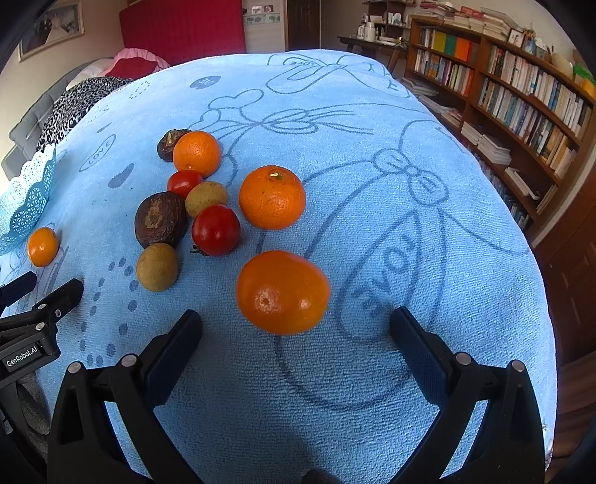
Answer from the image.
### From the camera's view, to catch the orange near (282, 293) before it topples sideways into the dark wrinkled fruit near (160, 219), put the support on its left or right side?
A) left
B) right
A

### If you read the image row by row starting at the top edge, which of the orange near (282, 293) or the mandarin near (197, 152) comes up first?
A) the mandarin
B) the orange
A

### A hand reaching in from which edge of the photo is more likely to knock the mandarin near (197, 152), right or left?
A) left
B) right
A

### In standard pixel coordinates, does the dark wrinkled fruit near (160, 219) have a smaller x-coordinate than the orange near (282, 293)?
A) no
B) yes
B

